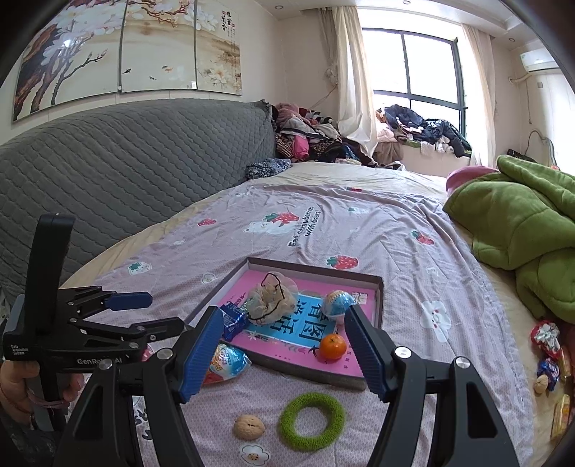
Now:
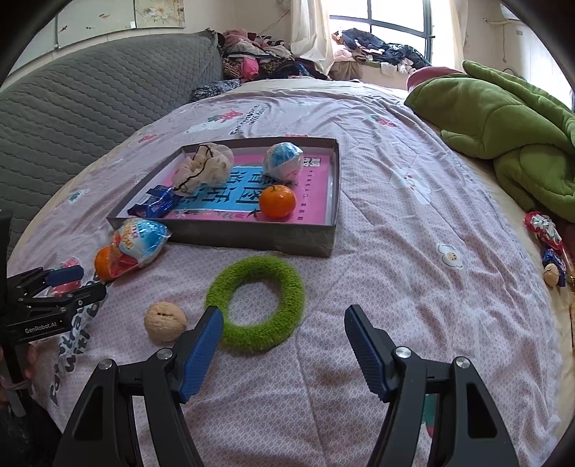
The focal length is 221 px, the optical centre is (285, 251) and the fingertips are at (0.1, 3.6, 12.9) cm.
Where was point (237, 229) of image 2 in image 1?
[303, 370]
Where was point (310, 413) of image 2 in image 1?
out of view
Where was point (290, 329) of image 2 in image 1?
[333, 440]
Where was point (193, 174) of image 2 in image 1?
[267, 310]
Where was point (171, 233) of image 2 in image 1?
[250, 362]
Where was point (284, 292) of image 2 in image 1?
[333, 420]
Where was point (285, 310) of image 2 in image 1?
[332, 430]
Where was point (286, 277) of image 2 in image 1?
[335, 410]
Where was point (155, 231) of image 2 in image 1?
[240, 360]
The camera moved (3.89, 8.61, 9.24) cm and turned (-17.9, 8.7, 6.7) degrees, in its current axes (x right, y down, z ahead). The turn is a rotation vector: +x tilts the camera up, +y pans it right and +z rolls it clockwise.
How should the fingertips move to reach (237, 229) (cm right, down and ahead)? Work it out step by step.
In image 1: (303, 370)
Lens distortion: too large to triangulate
Depth: about 19.7 cm
Right of the camera: about -4.4 cm
Down from the camera: about -2.1 cm
Offset = (right, down, depth) - fingertips = (-4.4, -2.1, 19.7) - (0.1, 3.6, 12.9) = (-4.5, -5.7, 6.8) cm
Is that point where the fingertips would close? no
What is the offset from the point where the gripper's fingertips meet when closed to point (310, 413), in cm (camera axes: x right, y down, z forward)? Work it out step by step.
In image 1: out of view, so can't triangulate
Depth: about 11.2 cm
Right of the camera: about 1.6 cm
Down from the camera: about 10.3 cm
Offset = (right, down, depth) - fingertips = (1.6, 10.3, 11.2) - (0.1, 3.6, 12.9) = (1.5, 6.7, -1.7) cm
Is that point where the fingertips would close? no
